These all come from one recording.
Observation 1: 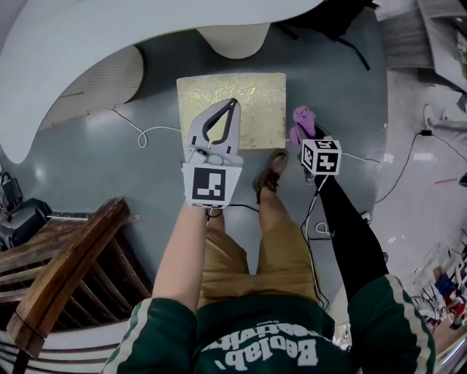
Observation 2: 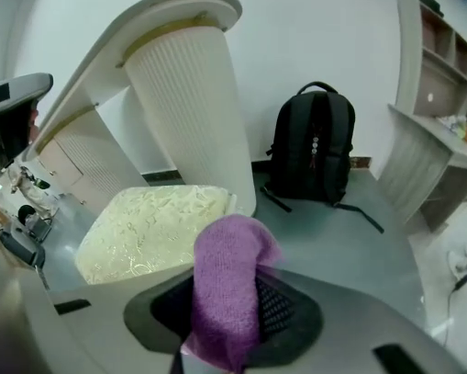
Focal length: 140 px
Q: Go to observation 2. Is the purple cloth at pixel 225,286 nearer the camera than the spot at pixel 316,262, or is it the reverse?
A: purple cloth at pixel 225,286
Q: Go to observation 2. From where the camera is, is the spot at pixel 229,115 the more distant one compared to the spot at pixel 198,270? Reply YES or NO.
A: YES
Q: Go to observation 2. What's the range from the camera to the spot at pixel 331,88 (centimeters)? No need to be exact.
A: 41
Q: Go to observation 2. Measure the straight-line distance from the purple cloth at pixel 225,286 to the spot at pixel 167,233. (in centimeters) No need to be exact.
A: 14
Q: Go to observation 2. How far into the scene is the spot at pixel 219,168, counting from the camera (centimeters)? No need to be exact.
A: 44
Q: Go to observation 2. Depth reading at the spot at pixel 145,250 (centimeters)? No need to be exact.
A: 17
